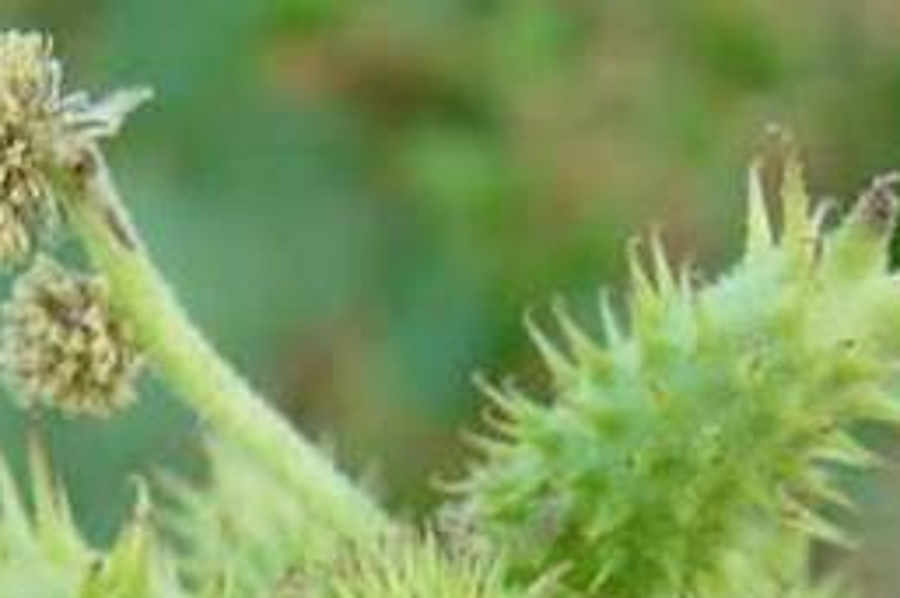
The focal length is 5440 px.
Operator: Before I do anything, I need to know how wide the plant stem at pixel [201, 354] is.
Robot: 0.2 centimetres.
Operator: camera to the plant stem at pixel [201, 354] distance pls
Robot: 19.8 centimetres.
Operator: how far is the plant stem at pixel [201, 354] from the green spiny bur at pixel [712, 407] in real life
Robot: 1.9 centimetres.
